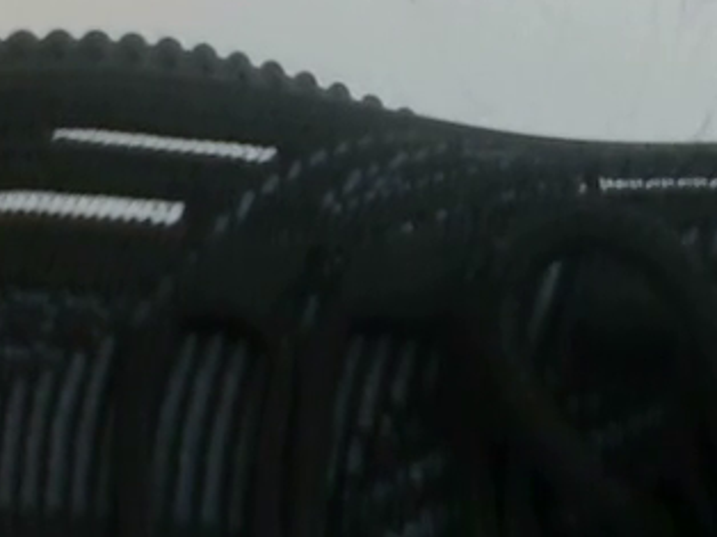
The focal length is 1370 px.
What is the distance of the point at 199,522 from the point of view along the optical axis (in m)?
0.14

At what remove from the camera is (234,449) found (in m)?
0.14

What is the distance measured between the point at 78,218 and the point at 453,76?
0.07m

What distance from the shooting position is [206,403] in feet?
0.45

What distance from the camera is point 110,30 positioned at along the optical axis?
196 mm

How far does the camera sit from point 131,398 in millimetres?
139

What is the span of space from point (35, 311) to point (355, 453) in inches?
1.53

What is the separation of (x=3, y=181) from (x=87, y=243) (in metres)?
0.01

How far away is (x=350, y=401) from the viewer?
5.23 inches

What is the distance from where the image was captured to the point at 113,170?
0.15m

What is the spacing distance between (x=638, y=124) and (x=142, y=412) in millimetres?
92

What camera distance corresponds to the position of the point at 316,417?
0.436 feet

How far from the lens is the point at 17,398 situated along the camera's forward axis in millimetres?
143

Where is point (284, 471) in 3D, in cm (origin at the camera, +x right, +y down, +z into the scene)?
(-0.7, 2.0, 13.3)

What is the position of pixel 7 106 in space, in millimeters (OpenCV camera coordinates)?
(-41, -19, 163)

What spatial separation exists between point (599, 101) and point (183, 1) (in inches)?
2.36

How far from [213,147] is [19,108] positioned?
0.084ft

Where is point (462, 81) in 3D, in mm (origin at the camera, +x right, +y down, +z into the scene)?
(14, -26, 198)
